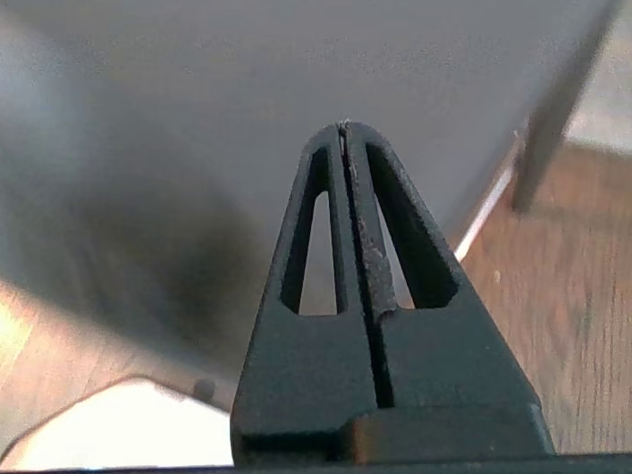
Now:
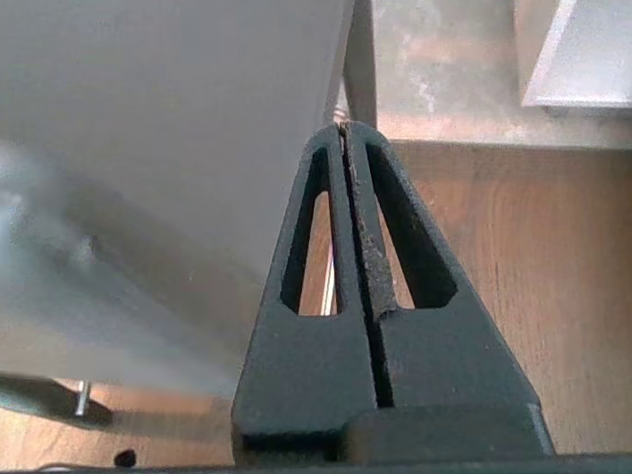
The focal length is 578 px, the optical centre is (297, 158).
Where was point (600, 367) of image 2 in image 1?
out of view
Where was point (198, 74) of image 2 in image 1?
out of view
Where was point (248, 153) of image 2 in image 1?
[438, 80]
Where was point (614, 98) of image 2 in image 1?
out of view
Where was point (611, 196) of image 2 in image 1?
out of view
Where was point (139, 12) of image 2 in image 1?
out of view
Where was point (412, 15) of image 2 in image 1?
hidden
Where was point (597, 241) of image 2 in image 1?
out of view
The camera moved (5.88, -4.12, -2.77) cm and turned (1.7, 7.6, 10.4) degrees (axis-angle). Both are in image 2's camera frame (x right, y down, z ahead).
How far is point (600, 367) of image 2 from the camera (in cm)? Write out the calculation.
Match in image 1: out of view, so can't triangulate
Depth by eye ≈ 78.7 cm
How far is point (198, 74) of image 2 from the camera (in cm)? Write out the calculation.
Match in image 1: out of view, so can't triangulate
Depth by eye ≈ 39.3 cm
